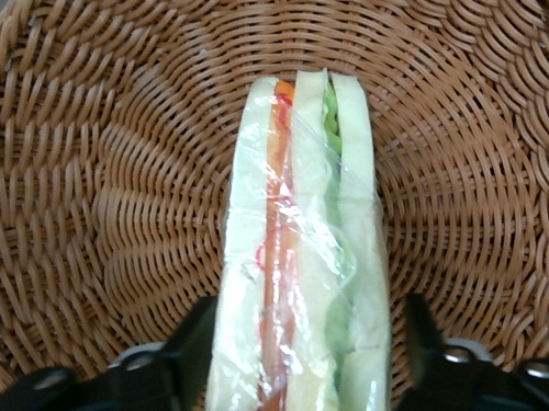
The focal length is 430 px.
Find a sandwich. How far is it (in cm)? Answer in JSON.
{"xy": [303, 326], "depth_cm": 11.3}
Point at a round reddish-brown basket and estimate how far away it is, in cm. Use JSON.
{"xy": [531, 175], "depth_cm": 18.7}
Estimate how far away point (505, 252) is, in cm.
19.2
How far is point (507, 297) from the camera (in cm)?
19.2
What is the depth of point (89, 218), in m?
0.23
